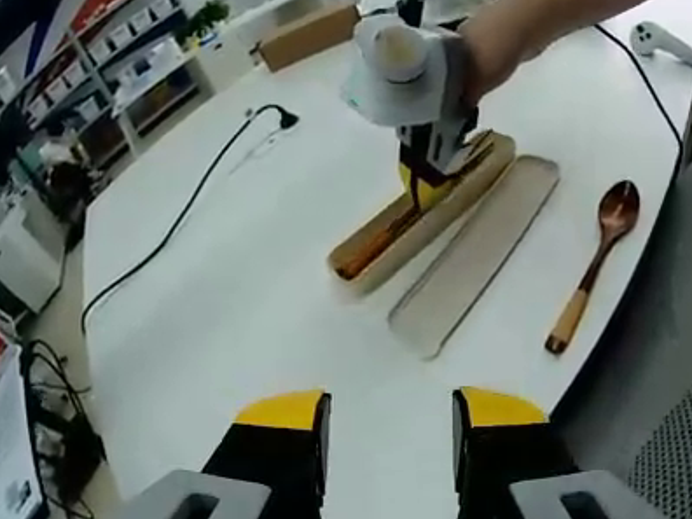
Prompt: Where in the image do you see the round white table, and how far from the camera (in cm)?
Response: 243,271, 43.7 centimeters

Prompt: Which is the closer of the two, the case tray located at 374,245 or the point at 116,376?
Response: The case tray located at 374,245.

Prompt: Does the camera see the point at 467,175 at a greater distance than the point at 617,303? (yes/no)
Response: Yes.

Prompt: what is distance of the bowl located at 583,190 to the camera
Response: Not in view.

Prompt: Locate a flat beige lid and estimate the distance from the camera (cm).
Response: 474,254, 31.8 centimeters

